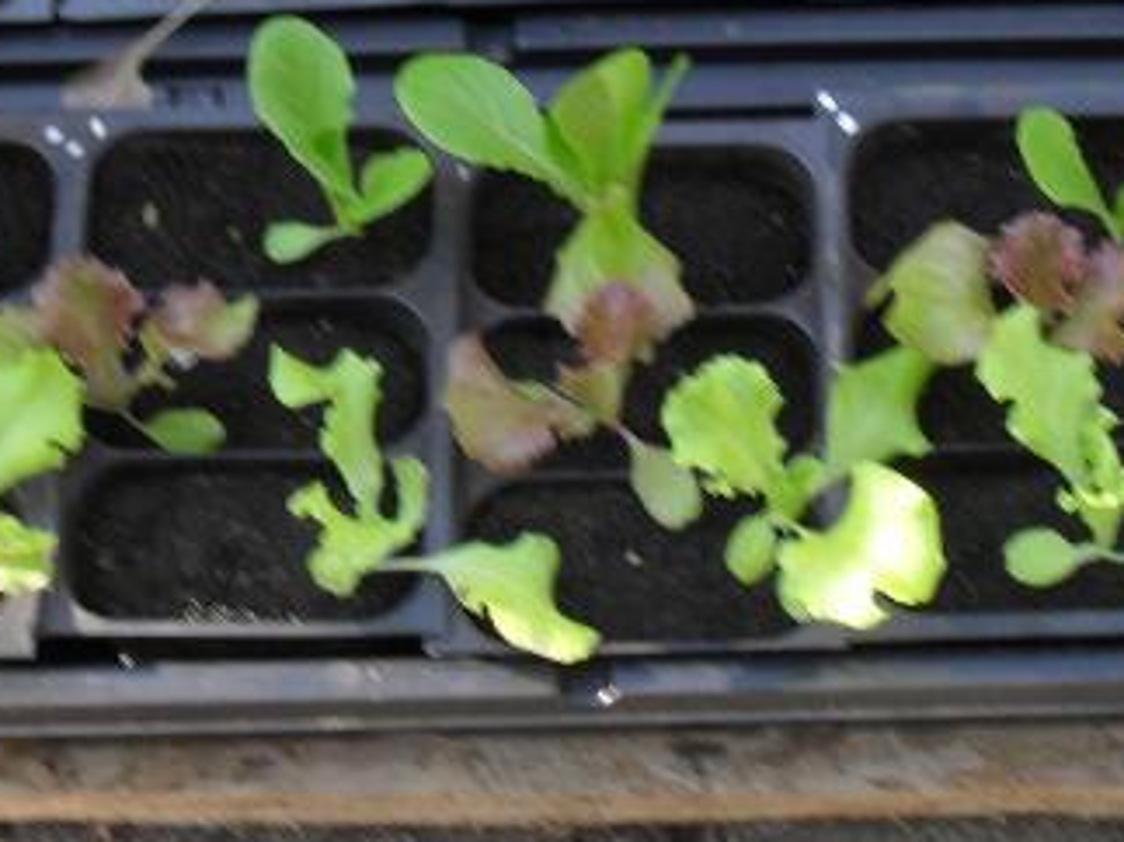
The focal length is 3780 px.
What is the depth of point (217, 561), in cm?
87.5
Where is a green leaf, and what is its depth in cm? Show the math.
Position in the image: (864, 554)
Endpoints: (788, 614), (934, 506)
Span in pixels = sqrt((934 - 788)^2 + (614 - 506)^2) = 182 px
Physical span: about 3.9 cm
Depth = focal length * physical span / span in pixels = 3780 * 3.9 / 182 = 81.0 cm
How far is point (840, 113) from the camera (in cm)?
90.4
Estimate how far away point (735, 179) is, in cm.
91.3
